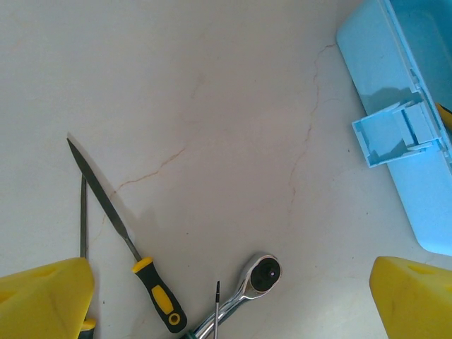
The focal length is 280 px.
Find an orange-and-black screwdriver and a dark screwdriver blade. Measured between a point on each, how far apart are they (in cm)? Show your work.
Orange-and-black screwdriver: at (170, 311), depth ≈ 20.7 cm
Dark screwdriver blade: at (87, 172), depth ≈ 22.2 cm
Offset across the image ≈ 12.5 cm
Depth offset = 22.2 - 20.7 = 1.5 cm
Total distance = √(offset across the image² + depth offset²) = √(12.5² + 1.5²) = 12.6 cm
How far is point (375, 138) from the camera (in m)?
0.262
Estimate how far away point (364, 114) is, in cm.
28.7
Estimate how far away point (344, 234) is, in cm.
26.2
